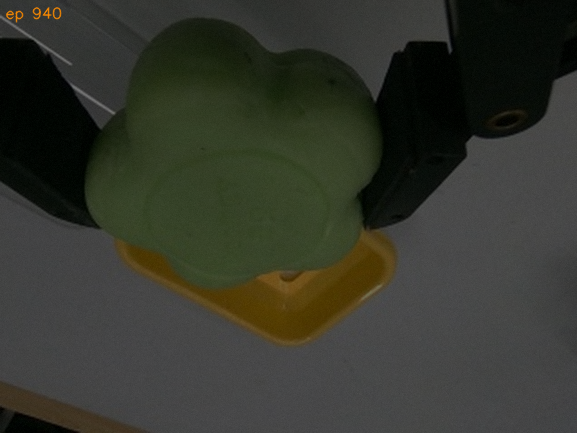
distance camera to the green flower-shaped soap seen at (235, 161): 2.8 inches
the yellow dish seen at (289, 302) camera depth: 9.7 inches
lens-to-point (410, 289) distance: 10.4 inches
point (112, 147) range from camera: 3.0 inches
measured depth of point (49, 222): 8.7 inches
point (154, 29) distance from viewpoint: 6.6 inches
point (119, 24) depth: 6.5 inches
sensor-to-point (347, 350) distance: 11.7 inches
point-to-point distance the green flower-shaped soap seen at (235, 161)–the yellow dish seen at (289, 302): 7.3 inches
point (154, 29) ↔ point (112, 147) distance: 4.5 inches
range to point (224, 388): 12.5 inches
